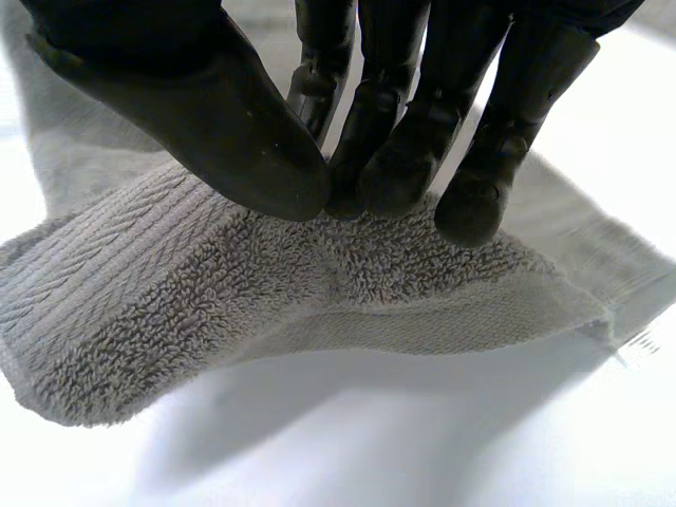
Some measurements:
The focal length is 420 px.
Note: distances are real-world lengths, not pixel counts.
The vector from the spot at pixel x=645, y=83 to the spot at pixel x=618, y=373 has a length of 39 cm.
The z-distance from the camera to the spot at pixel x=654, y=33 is 51 cm.
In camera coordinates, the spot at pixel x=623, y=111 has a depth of 42 cm.
